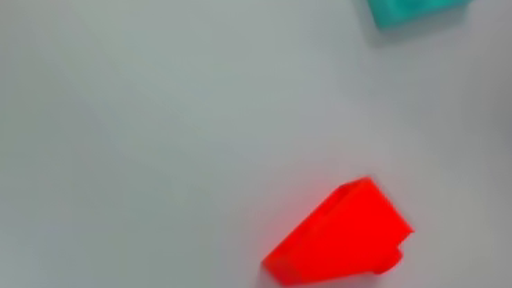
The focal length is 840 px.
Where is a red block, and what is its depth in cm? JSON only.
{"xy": [353, 234], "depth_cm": 21.5}
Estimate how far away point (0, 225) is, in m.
0.209
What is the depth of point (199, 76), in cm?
22.6
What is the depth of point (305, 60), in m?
0.234
